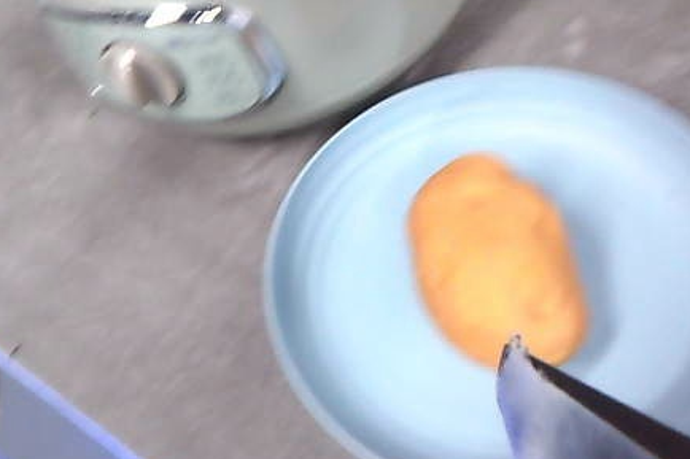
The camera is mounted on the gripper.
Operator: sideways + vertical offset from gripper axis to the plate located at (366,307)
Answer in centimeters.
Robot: 5.4 cm to the right / 8.4 cm down
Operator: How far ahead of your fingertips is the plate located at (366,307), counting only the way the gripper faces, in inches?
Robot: 7.2 in
